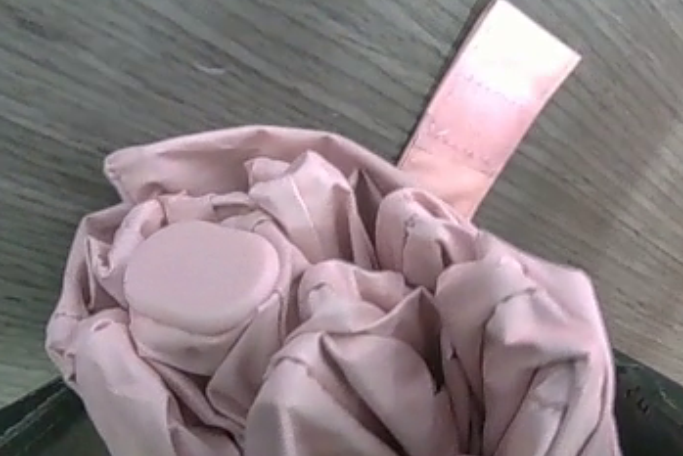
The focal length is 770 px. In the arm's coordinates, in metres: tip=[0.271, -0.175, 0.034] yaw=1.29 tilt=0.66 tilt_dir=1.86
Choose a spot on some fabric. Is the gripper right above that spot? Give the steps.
Fabric: at (325, 372)
Spot straight below the gripper: (364, 362)
Offset right in the picture ≈ -0.027 m
Offset up in the picture ≈ 0.031 m
Picture right, in the arm's axes = (cos(yaw), sin(yaw)) = (cos(1.29), sin(1.29)) = (0.277, 0.961)
Picture up, in the arm's axes = (-sin(yaw), cos(yaw)) = (-0.961, 0.277)
Move = offset right * picture right + offset up * picture up = -0.027 * (0.277, 0.961) + 0.031 * (-0.961, 0.277) = (-0.037, -0.017) m
Target = tip + move = (0.271, -0.175) + (-0.037, -0.017) = (0.234, -0.192) m
Distance to move = sqrt((-0.037)^2 + (-0.017)^2) = 0.041 m
Lined up (within 0.02 m)? 0.041 >= 0.02, so no
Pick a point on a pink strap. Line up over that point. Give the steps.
Pink strap: at (511, 63)
Spot straight below the gripper: (364, 362)
Offset right in the picture ≈ 0.054 m
Offset up in the picture ≈ 0.044 m
Picture right, in the arm's axes = (cos(yaw), sin(yaw)) = (cos(1.29), sin(1.29)) = (0.277, 0.961)
Picture up, in the arm's axes = (-sin(yaw), cos(yaw)) = (-0.961, 0.277)
Move = offset right * picture right + offset up * picture up = 0.054 * (0.277, 0.961) + 0.044 * (-0.961, 0.277) = (-0.027, 0.064) m
Target = tip + move = (0.271, -0.175) + (-0.027, 0.064) = (0.244, -0.111) m
Distance to move = sqrt((-0.027)^2 + 0.064^2) = 0.069 m
Already lined up (within 0.02 m)? 0.069 >= 0.02, so no
